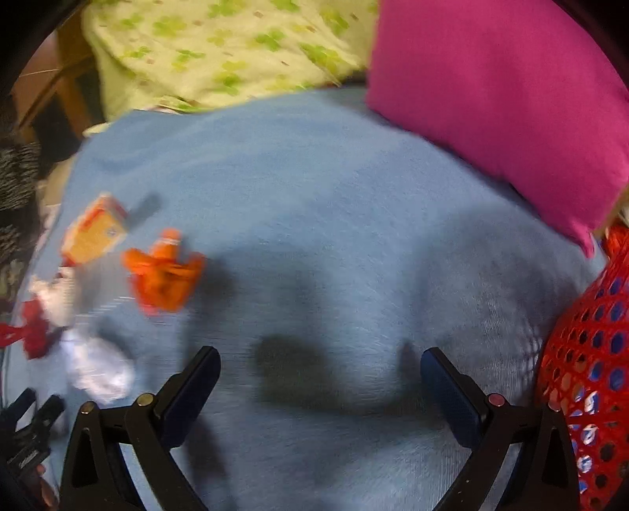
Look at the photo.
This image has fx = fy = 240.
quick check: the point at column 240, row 408 or the point at column 408, row 115 closer to cam?
[a] the point at column 240, row 408
[b] the point at column 408, row 115

[a]

what depth is the point at column 377, row 303 at
[a] 19.7 cm
[b] 13.8 cm
[c] 28.1 cm

[b]

How much distance lies between the point at column 263, row 177 and the point at column 377, row 303, point to point?
[a] 28.7 cm
[b] 4.6 cm
[c] 8.4 cm
[d] 15.5 cm

[d]

Report the depth value at the point at column 456, row 373.
[a] 7.9 cm
[b] 13.4 cm

[a]

quick q: the point at column 263, row 177 farther from cam than the point at column 307, row 430?
[a] Yes
[b] No

[a]

